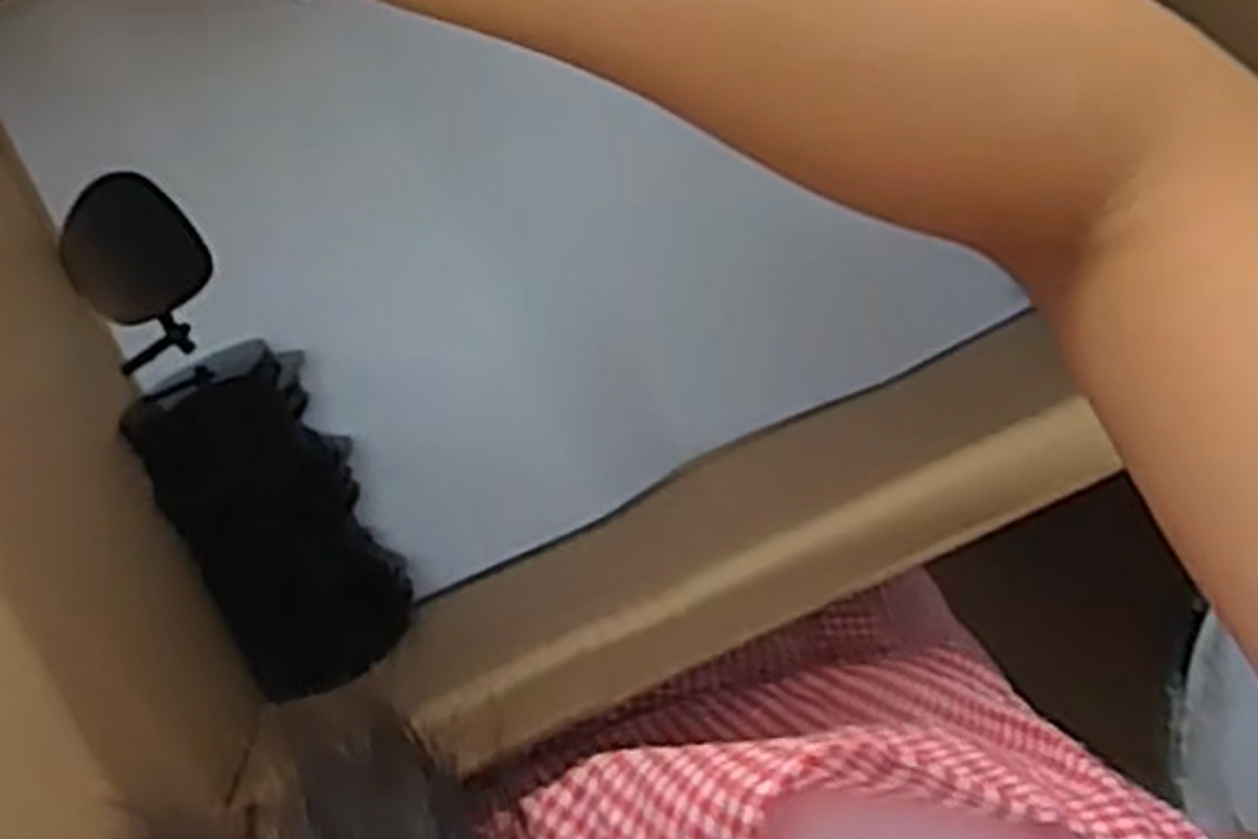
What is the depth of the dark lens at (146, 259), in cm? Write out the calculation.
Edge pixels: (81, 190), (184, 308)
Actual span ≈ 5.8 cm
Span in the image = √((184 - 81)² + (308 - 190)²) = 157 px
Focal length ≈ 1320 px
Distance = focal length × actual span / span in the image = 1320 × 5.8 / 157 = 48.8 cm
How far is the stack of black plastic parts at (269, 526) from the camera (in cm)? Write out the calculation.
Edge pixels: (196, 366), (365, 676)
Actual span ≈ 13.2 cm
Span in the image = √((365 - 196)² + (676 - 366)²) = 353 px
Distance = focal length × actual span / span in the image = 1320 × 13.2 / 353 = 49.4 cm
